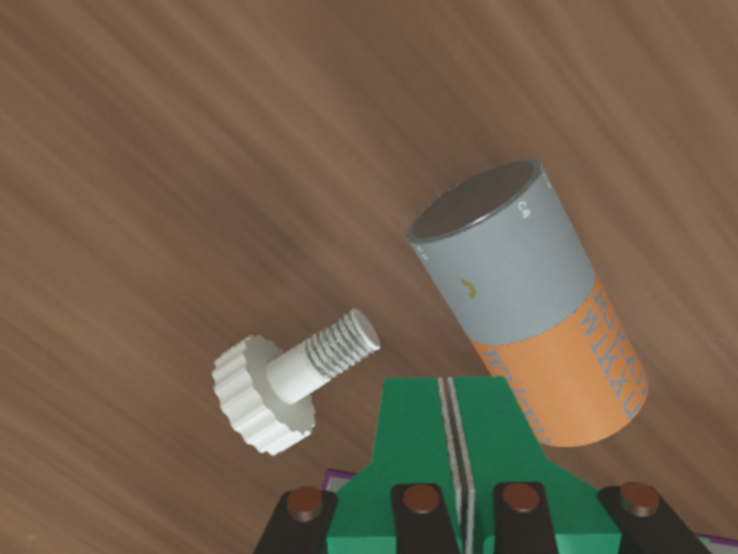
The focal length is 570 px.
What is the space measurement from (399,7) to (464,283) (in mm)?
63

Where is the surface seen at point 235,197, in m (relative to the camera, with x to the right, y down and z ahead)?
(-0.033, -0.019, 0.140)

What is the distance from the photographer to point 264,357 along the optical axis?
14.3 cm

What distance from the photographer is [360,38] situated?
0.420 ft

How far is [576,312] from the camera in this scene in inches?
4.69

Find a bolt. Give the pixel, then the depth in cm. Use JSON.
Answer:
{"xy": [280, 383], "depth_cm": 13.7}

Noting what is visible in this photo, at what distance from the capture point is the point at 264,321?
153 millimetres

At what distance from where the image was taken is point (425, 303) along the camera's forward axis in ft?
0.498

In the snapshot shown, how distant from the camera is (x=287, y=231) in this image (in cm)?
14.4

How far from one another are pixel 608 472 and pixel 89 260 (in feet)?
0.529

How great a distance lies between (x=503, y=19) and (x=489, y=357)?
0.076 m

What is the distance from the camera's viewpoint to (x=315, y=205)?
14.2 cm

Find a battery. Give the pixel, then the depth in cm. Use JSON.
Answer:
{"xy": [532, 302], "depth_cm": 11.6}

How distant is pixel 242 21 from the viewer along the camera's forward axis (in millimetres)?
126

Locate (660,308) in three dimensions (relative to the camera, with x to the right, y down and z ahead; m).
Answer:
(0.080, 0.009, 0.154)

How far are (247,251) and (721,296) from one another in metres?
0.128
